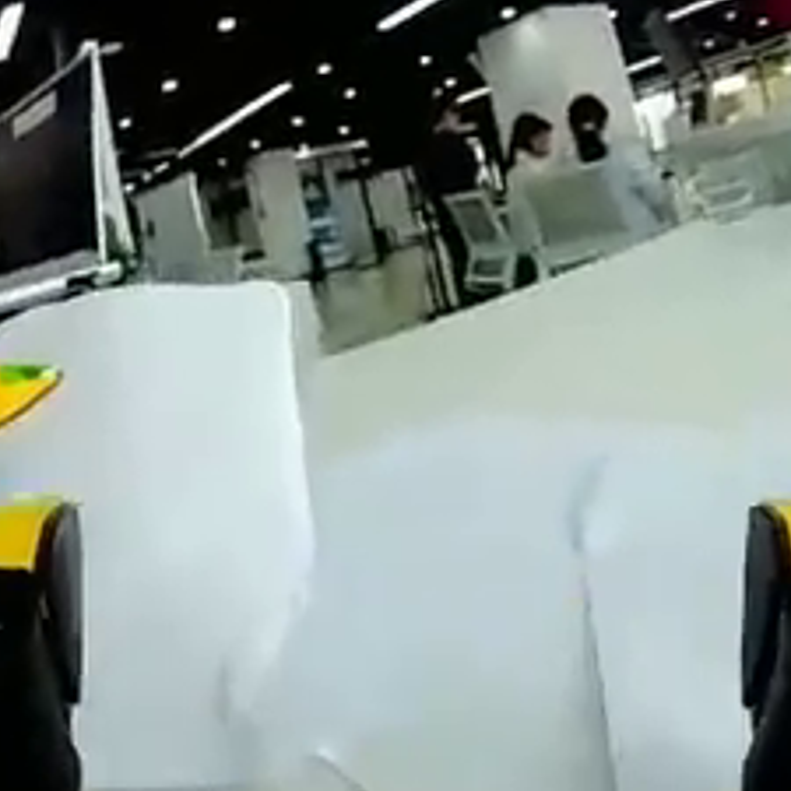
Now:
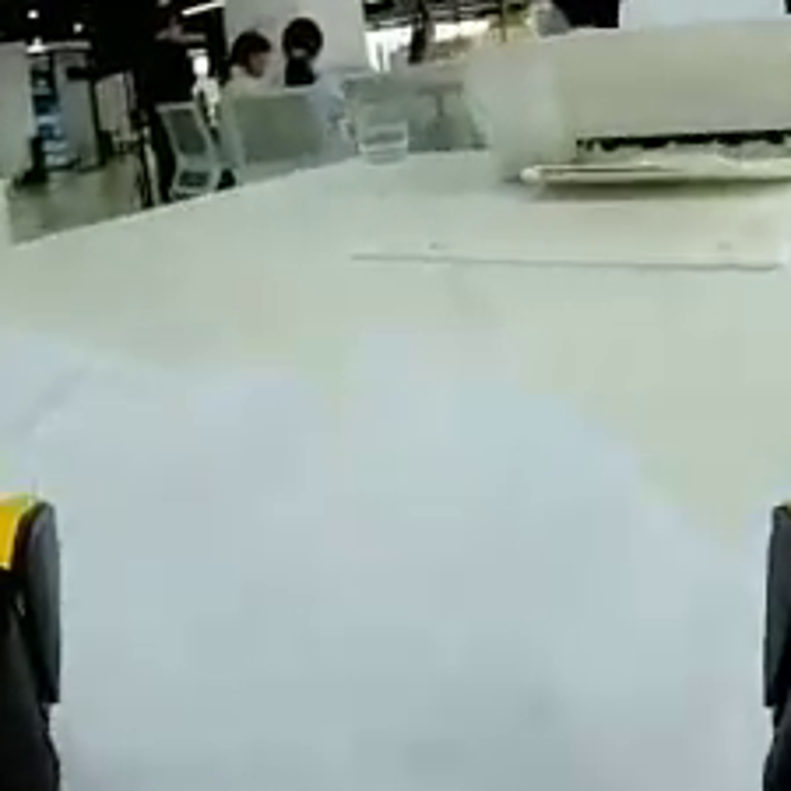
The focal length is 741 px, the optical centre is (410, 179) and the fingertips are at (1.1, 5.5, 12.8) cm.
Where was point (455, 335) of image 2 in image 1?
out of view
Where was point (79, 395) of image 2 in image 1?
[612, 475]
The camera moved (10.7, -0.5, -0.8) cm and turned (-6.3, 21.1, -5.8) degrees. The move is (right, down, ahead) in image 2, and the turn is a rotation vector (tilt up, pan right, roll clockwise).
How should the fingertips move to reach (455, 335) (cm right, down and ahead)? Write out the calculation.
Same point in image 1: out of view, so can't triangulate
Depth by eye ~ 34.2 cm
Right of the camera = (x - centre x) * depth / focal length = (455 - 410) * 34.2 / 741 = 2.1 cm
Down from the camera = (y - centre y) * depth / focal length = (335 - 179) * 34.2 / 741 = 7.2 cm
Offset = (right, down, depth) - fingertips = (2.1, 7.2, 34.2) - (1.1, 5.5, 12.8) = (1.0, 1.7, 21.4) cm
If I closed now, would that point be between the fingertips? no
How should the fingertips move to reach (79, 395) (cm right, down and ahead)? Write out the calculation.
Same point in image 1: (612, 475)
Lens distortion: too large to triangulate
Depth by eye ~ 30.4 cm
Right of the camera ~ -15.1 cm
Down from the camera ~ 9.8 cm
Offset = (right, down, depth) - fingertips = (-15.1, 9.8, 30.4) - (1.1, 5.5, 12.8) = (-16.2, 4.3, 17.6) cm
If I closed now, would that point be between the fingertips? no
